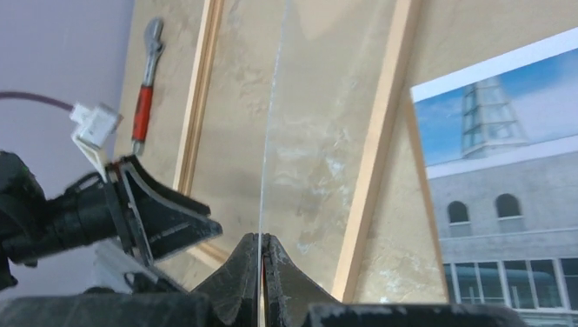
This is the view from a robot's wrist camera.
1. How far off is the surface at (9, 280) from whoever took this picture, in mm? Reply in plain English.
Depth: 335 mm.
2. How far off is the surface at (189, 160) from whoever took this picture, in mm? Reply in plain English.
Depth: 585 mm.
3. How far off is the surface at (173, 13) from whoever took this picture, in mm? Reply in plain English.
Depth: 666 mm.
4. How far off is the surface at (169, 118) from whoever took this picture, in mm? Reply in plain English.
Depth: 647 mm.
